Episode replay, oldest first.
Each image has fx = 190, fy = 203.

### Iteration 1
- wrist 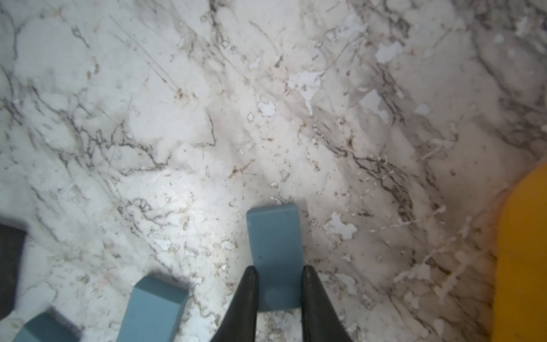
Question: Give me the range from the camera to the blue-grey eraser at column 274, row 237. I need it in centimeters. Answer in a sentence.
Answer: Looking through the camera, the blue-grey eraser at column 274, row 237 is about 9.1 centimetres away.


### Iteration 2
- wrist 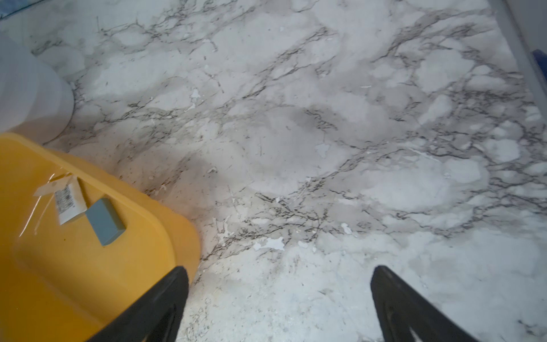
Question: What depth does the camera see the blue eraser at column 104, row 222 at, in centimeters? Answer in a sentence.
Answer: The camera sees the blue eraser at column 104, row 222 at a depth of 21.3 centimetres.

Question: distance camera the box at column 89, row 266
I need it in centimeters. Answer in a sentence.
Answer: The range from the camera to the box at column 89, row 266 is 21.8 centimetres.


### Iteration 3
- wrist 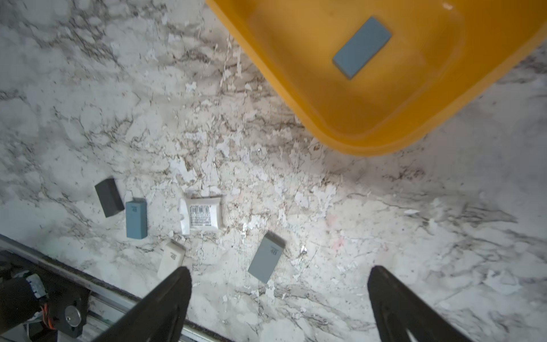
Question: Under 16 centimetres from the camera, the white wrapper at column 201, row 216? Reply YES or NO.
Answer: NO

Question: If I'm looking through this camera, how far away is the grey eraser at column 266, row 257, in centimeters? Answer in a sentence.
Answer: The grey eraser at column 266, row 257 sits 20.7 centimetres from the camera.

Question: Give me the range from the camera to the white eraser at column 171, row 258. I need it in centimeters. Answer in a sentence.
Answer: The white eraser at column 171, row 258 lies at roughly 23.7 centimetres from the camera.

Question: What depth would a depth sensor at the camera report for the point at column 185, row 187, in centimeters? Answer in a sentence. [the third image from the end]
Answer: Measured from the camera, the point at column 185, row 187 is 9.8 centimetres away.

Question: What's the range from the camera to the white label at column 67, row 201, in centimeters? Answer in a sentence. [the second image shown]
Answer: The camera sees the white label at column 67, row 201 at a depth of 22.2 centimetres.

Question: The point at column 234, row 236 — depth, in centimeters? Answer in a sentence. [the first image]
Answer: The z-distance from the camera to the point at column 234, row 236 is 9.9 centimetres.

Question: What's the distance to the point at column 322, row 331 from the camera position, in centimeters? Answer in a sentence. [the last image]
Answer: The point at column 322, row 331 has a depth from the camera of 20.6 centimetres.

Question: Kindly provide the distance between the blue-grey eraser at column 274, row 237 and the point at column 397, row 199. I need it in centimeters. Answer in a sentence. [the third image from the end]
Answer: Going straight from the blue-grey eraser at column 274, row 237 to the point at column 397, row 199 covers 6.4 centimetres.

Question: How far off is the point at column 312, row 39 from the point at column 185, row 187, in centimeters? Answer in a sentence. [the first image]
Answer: From the point at column 185, row 187 to the point at column 312, row 39 it is 9.3 centimetres.

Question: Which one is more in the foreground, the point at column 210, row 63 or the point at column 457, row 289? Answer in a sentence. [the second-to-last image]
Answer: Of the point at column 210, row 63 and the point at column 457, row 289, nearest the camera position is the point at column 457, row 289.

